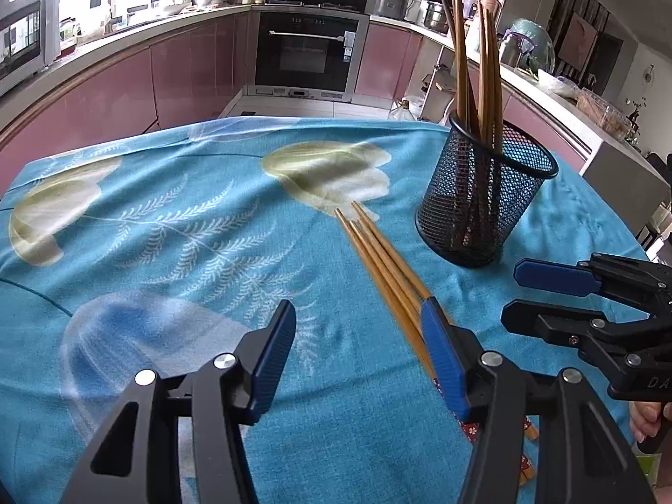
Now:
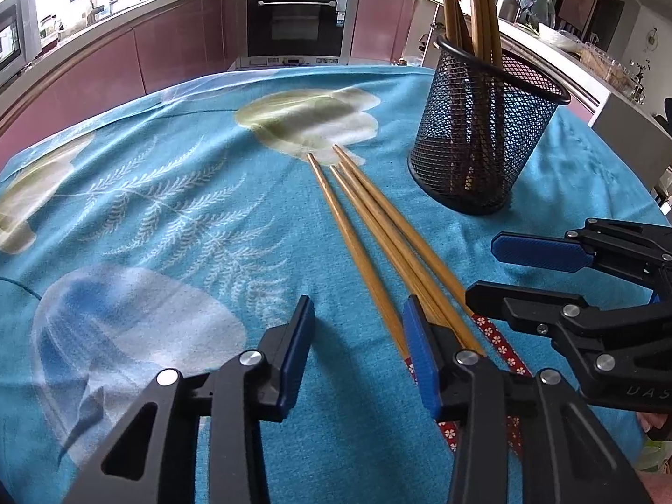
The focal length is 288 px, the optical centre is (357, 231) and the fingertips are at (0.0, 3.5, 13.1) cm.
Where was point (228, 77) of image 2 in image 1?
[253, 122]
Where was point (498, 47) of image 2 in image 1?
[500, 120]
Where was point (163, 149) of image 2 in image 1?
[195, 188]
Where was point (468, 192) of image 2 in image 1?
[465, 248]
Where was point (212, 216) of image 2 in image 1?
[247, 259]
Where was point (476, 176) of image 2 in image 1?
[473, 234]
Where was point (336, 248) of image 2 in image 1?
[357, 294]
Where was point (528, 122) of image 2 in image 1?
[518, 195]
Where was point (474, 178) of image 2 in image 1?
[471, 236]
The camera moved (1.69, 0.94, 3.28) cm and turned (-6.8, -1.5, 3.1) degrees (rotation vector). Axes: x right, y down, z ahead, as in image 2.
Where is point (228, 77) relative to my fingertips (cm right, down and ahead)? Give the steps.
In image 1: (253, 122)
Lens distortion: too large to triangulate
Depth ≈ 24.9 cm
Right of the camera ≈ -13.6 cm
Down from the camera ≈ -16.2 cm
Offset = (right, down, depth) - fingertips = (-13.6, -16.2, 24.9) - (0.0, 3.5, 13.1) = (-13.6, -19.7, 11.8) cm
Would closing now pinch that exact spot? no
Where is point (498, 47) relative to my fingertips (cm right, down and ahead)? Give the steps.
In image 1: (500, 120)
Lens distortion: too large to triangulate
Depth ≈ 15.6 cm
Right of the camera ≈ 10.0 cm
Down from the camera ≈ -13.1 cm
Offset = (right, down, depth) - fingertips = (10.0, -13.1, 15.6) - (0.0, 3.5, 13.1) = (10.0, -16.6, 2.5) cm
Would closing now pinch that exact spot? no
